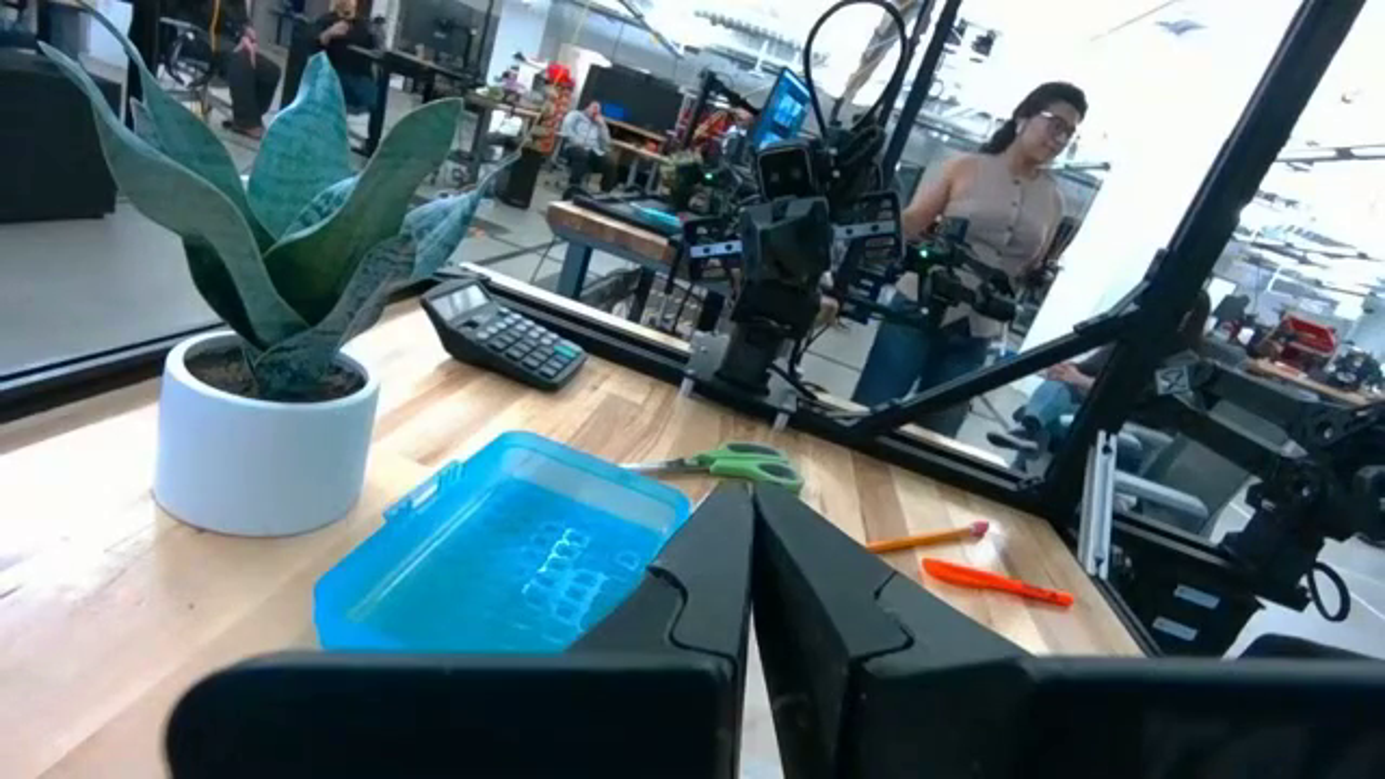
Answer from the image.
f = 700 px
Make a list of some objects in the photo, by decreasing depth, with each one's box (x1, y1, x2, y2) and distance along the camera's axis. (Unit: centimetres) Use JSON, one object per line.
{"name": "black calculator", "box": [422, 277, 586, 390], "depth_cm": 63.7}
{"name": "orange utility knife", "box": [922, 558, 1073, 608], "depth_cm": 55.1}
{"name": "blue plastic box", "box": [314, 433, 690, 653], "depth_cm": 40.8}
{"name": "potted plant", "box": [41, 11, 485, 537], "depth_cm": 32.1}

